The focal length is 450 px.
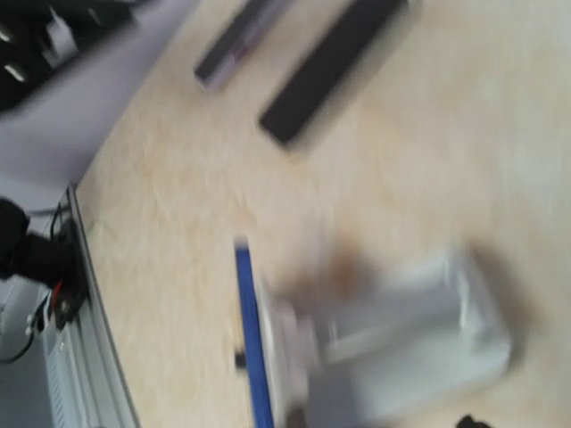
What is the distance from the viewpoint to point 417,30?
0.965 ft

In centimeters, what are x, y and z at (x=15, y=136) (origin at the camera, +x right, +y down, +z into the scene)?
(-42.9, -12.5, 66.7)

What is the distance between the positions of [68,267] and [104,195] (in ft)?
0.351

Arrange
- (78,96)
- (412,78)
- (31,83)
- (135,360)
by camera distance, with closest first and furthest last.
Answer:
(31,83), (412,78), (135,360), (78,96)

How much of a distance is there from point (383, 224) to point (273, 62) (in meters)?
0.229

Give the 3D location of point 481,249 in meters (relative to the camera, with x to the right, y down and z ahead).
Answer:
(0.093, 0.016, 0.201)

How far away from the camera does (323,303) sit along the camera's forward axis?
0.254 metres

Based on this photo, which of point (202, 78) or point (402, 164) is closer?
point (402, 164)

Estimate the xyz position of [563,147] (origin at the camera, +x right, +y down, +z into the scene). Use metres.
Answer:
(0.132, -0.031, 0.191)

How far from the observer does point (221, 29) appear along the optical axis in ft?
1.785

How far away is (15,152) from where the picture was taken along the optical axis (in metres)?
0.678

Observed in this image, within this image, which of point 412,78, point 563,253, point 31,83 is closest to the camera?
point 563,253

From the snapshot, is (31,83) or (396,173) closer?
(31,83)

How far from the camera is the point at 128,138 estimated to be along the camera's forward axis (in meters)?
0.615

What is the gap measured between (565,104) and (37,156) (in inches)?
29.16

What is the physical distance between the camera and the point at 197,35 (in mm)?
598

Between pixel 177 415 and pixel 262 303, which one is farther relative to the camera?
pixel 177 415

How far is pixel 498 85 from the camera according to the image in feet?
0.756

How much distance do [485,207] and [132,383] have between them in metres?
0.308

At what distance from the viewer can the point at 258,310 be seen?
0.640ft

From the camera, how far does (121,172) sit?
1.894 ft

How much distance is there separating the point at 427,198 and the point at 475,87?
7.1 cm

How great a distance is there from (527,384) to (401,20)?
0.256 meters
